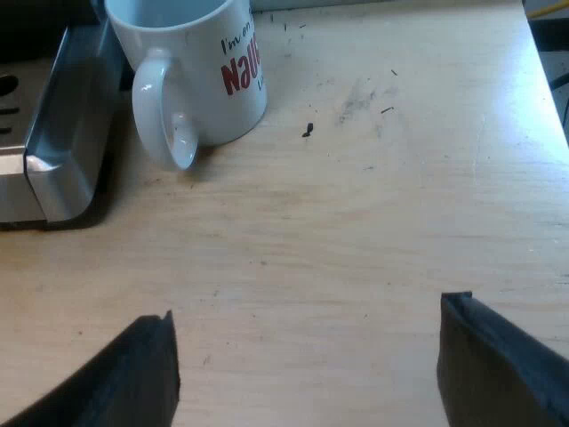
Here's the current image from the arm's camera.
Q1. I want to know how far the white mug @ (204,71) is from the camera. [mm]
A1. 318

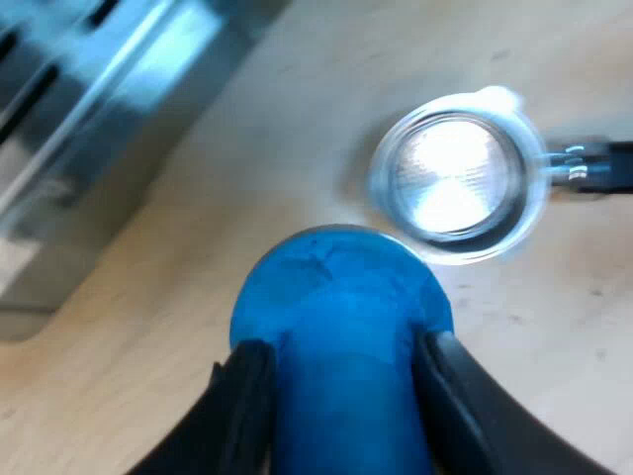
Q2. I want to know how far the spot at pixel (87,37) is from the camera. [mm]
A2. 183

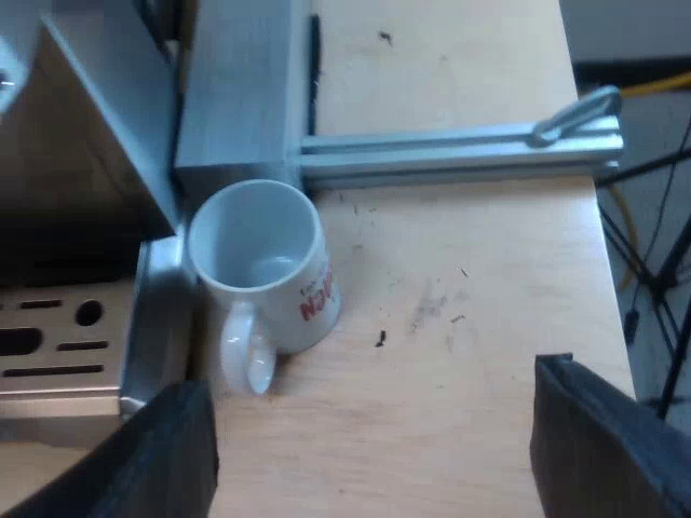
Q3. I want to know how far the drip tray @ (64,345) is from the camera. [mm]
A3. 424

